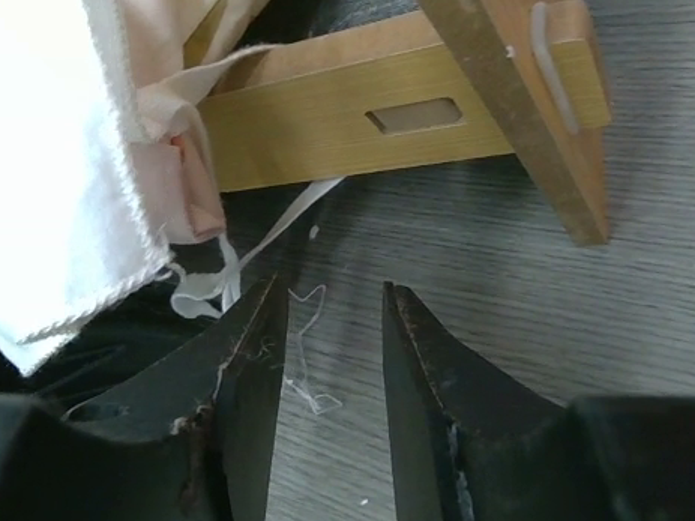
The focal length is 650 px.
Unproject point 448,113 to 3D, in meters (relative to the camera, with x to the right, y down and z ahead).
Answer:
(0.023, -0.034, 0.149)

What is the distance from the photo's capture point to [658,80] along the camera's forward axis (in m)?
0.202

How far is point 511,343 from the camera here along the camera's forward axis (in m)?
0.202

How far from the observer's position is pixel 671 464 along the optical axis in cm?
3.3

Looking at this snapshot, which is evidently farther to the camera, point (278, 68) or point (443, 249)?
point (443, 249)

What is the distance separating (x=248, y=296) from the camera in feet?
0.430

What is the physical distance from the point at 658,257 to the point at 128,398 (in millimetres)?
160

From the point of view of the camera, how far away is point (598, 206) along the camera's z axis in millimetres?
182

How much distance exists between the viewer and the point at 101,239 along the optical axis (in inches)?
4.34

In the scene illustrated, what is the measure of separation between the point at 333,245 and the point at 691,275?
119 millimetres

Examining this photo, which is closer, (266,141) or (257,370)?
(257,370)

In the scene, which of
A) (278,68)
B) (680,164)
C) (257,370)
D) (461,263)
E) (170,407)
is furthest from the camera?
(461,263)

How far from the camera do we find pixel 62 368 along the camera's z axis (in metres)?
0.188

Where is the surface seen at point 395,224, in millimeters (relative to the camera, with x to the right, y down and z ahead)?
(17, -13, 233)

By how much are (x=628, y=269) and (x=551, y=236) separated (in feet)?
0.082

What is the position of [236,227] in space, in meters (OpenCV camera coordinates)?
(-0.046, -0.014, 0.268)

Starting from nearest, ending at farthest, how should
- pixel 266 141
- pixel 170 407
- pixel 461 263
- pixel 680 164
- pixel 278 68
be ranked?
pixel 170 407
pixel 278 68
pixel 266 141
pixel 680 164
pixel 461 263

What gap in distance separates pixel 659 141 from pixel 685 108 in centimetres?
1.3

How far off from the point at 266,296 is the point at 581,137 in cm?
9.2

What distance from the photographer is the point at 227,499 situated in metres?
0.082

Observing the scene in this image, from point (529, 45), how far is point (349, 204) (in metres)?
0.133

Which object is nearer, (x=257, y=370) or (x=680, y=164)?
(x=257, y=370)

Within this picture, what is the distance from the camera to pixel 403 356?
0.103 metres
